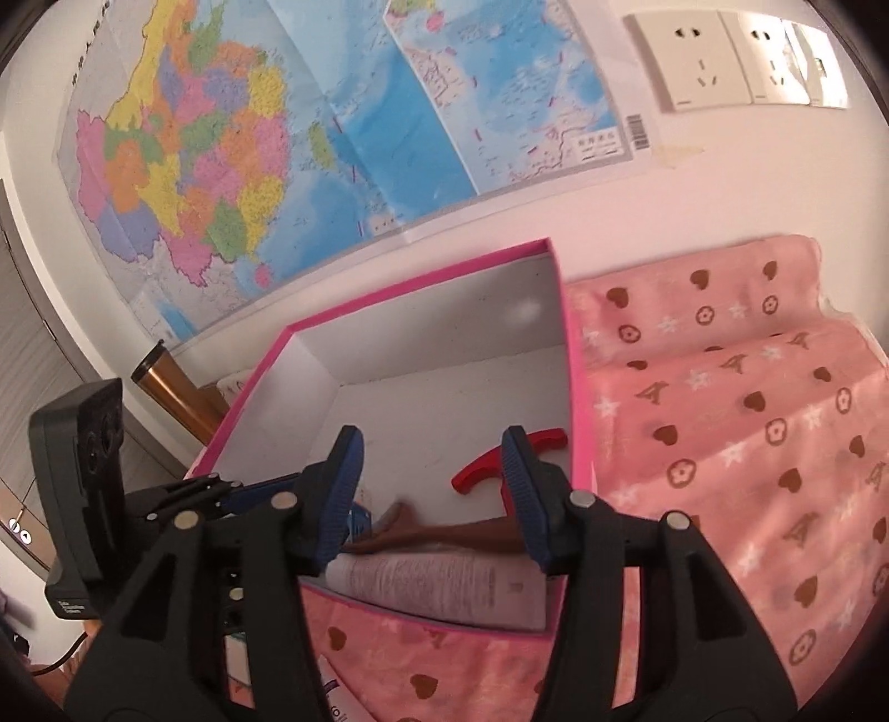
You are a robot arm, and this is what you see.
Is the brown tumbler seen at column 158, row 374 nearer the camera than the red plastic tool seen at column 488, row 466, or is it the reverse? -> The red plastic tool.
